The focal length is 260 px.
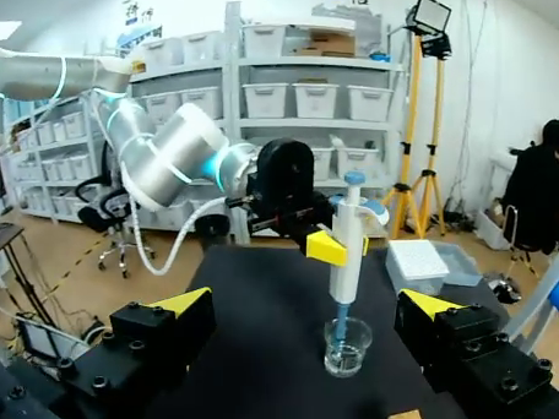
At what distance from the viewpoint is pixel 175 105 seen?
1.651 m

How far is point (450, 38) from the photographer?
1.562 meters

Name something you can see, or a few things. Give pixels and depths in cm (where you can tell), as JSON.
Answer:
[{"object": "pipette", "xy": [346, 241], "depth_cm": 23.4}, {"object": "beaker", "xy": [346, 347]}]

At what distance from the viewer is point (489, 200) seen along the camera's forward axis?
2050 millimetres

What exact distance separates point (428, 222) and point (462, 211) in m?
0.514

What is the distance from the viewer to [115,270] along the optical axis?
5.559 feet

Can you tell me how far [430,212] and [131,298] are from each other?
262.7 cm

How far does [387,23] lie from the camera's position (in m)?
1.628

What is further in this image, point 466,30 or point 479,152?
point 479,152

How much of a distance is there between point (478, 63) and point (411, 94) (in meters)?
1.263

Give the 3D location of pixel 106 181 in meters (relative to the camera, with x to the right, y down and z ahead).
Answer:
(-1.398, -0.205, 1.727)

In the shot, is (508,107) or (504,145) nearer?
(508,107)

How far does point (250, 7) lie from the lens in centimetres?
169.8

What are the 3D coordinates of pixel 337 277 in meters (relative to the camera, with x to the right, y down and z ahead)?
(0.060, 0.071, 0.259)

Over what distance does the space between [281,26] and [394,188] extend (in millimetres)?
1324

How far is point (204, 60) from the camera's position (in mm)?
1530

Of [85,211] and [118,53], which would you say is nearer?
[85,211]

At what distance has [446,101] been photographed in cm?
181.2
